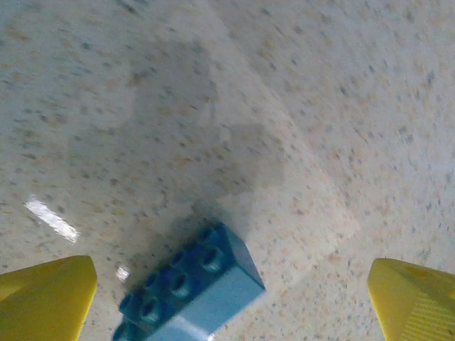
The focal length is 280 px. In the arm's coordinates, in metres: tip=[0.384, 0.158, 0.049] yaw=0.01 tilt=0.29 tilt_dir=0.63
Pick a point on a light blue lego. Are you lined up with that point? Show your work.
Light blue lego: pixel (188, 288)
Spot straight below the gripper: (221, 245)
Offset right in the image: about -0.014 m
Offset up in the image: about -0.014 m
Image right, in the arm's axes = (cos(yaw), sin(yaw)) = (cos(0.01), sin(0.01)) = (1.000, 0.010)
Image up, in the arm's axes = (-sin(yaw), cos(yaw)) = (-0.010, 1.000)
Move = offset right * image right + offset up * image up = -0.014 * (1.000, 0.010) + (-0.014) * (-0.010, 1.000) = (-0.014, -0.014) m
Goal = tip + move = (0.384, 0.158) + (-0.014, -0.014) = (0.370, 0.144) m
Length of the move = sqrt((-0.014)^2 + (-0.014)^2) = 0.01980 m
Lined up (within 0.02 m)? 0.01980 < 0.02, so yes
